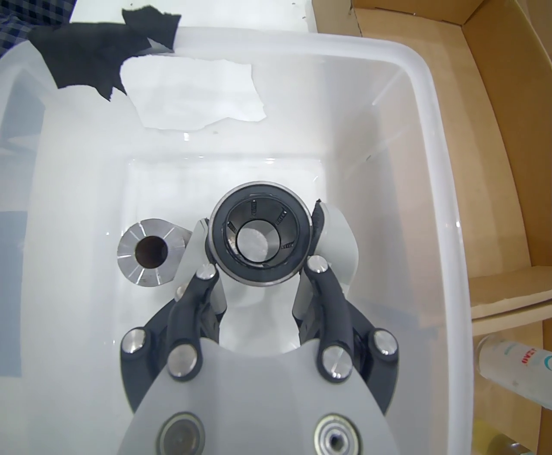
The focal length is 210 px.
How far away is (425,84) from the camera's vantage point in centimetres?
8.9

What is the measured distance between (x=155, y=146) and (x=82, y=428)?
213 millimetres

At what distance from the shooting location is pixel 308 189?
0.587 ft

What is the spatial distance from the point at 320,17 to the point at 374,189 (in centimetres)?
19.3

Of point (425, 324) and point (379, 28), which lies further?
point (379, 28)

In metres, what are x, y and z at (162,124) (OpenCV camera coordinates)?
(-0.069, -0.062, 0.134)

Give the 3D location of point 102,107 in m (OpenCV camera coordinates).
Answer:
(-0.094, -0.064, 0.113)

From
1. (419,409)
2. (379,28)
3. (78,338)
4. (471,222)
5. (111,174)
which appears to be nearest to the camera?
(419,409)

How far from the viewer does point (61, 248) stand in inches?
4.50

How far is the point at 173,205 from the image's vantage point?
16.8 centimetres

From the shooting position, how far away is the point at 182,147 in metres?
0.16

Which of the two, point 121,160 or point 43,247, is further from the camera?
point 121,160

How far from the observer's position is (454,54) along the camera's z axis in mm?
216

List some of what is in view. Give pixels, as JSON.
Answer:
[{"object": "steel sleeve", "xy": [261, 235]}]

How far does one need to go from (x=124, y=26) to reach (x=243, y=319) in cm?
18.2

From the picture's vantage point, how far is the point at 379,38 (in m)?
0.21

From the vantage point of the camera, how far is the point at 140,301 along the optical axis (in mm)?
154

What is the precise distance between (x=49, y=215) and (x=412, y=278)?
187 mm
